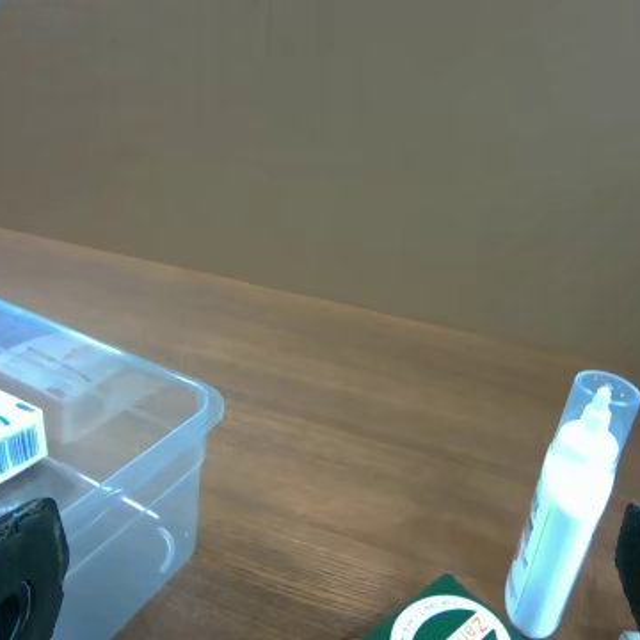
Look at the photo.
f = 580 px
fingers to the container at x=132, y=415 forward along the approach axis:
22.0 cm
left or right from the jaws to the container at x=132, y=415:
Left
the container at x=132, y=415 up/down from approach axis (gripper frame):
Down: 12.7 cm
